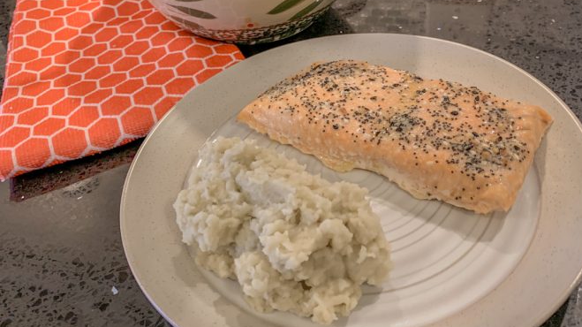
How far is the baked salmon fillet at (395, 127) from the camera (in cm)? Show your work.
Edges: (249, 103), (522, 186)
Real size ≈ 17.7 cm
Size in pixels = √((522 − 249)² + (186 − 103)²) = 285 px
Focal length ≈ 500 px
Depth = focal length × real size ÷ size in pixels = 500 × 17.7 ÷ 285 = 31.1 cm
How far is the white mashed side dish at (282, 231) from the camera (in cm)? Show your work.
Edges: (177, 194), (382, 283)
Real size ≈ 10.5 cm
Size in pixels = √((382 − 177)² + (283 − 194)²) = 223 px
Depth = focal length × real size ÷ size in pixels = 500 × 10.5 ÷ 223 = 23.5 cm
